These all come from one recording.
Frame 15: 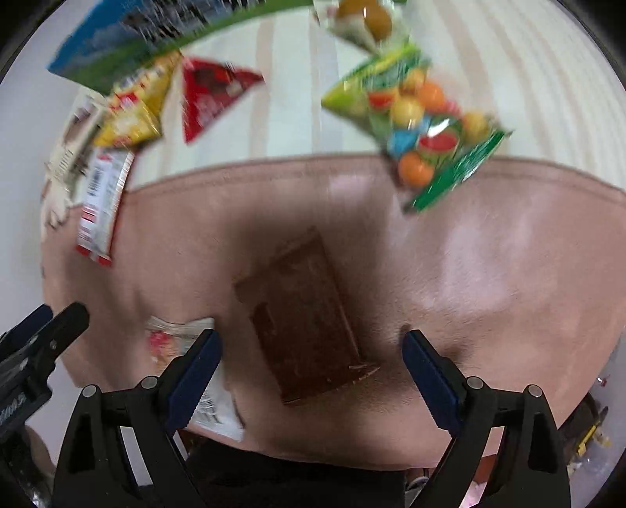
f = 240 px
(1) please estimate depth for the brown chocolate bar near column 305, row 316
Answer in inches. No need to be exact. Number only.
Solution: 6
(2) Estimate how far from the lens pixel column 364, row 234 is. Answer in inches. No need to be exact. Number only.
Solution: 5
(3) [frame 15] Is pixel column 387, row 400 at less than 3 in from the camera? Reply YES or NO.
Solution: NO
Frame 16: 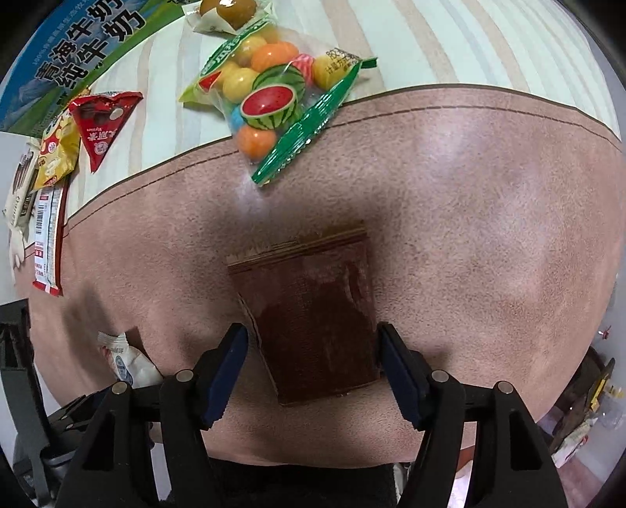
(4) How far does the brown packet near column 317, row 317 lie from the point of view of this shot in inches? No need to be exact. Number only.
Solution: 4
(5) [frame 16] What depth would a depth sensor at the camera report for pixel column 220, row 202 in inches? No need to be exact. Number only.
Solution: 4
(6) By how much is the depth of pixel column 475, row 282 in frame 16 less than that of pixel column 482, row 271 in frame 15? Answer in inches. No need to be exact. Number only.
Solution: 1
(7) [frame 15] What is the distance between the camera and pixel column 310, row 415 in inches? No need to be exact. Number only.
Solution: 7
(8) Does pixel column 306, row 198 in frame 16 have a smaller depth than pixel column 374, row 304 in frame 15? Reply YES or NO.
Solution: YES
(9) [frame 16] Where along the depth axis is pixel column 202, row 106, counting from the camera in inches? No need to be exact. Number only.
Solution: 4
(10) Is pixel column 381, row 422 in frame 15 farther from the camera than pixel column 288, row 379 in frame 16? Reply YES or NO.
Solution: YES
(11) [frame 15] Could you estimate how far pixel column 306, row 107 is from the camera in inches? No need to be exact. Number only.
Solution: 5
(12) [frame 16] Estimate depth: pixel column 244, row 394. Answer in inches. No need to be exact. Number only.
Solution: 5
